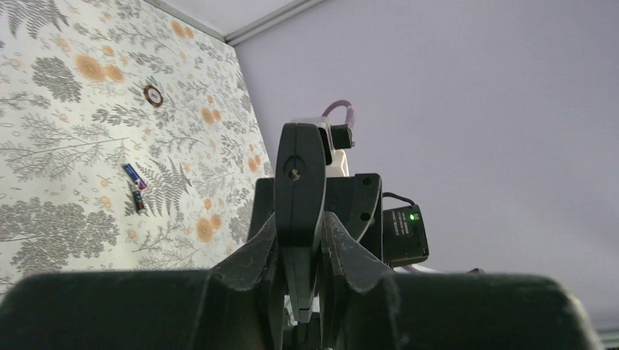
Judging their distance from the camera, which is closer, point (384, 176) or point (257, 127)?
point (384, 176)

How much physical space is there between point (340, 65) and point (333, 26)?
0.360 ft

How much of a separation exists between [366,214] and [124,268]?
1.157 feet

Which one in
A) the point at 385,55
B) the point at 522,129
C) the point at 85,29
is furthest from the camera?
the point at 385,55

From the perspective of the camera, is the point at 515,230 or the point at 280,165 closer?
the point at 280,165

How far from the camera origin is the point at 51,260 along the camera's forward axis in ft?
1.118

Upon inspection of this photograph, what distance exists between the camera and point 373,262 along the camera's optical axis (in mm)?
84

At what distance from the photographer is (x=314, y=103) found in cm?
90.8

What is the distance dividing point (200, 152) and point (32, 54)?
0.980ft

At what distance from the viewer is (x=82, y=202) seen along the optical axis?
391 mm

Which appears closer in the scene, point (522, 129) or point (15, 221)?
point (15, 221)

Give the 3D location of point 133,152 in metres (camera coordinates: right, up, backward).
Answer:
(-0.277, 0.040, -0.485)

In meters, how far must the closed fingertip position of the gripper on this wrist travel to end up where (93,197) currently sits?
0.380

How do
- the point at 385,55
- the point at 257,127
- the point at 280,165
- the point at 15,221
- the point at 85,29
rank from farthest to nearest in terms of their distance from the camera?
the point at 257,127 → the point at 385,55 → the point at 85,29 → the point at 15,221 → the point at 280,165

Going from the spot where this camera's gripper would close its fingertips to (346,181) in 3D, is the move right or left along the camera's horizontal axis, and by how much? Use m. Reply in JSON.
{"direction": "right", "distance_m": 0.032}

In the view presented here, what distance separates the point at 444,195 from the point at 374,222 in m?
0.645

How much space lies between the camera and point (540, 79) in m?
0.727

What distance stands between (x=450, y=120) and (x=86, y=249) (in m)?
0.794

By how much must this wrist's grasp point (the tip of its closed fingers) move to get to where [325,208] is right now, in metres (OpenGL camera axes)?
(0.014, -0.007, -0.117)

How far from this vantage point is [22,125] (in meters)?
0.354

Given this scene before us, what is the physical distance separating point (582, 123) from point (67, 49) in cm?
100.1

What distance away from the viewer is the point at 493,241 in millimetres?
800

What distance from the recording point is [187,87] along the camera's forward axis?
2.176 ft

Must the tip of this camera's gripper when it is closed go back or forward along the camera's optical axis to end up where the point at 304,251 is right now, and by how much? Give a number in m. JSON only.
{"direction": "back", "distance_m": 0.060}

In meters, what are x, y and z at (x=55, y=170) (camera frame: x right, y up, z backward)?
(-0.307, 0.010, -0.372)

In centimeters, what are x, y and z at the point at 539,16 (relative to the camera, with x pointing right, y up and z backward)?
(52.5, 37.3, -71.4)

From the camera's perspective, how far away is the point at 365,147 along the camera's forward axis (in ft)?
2.870
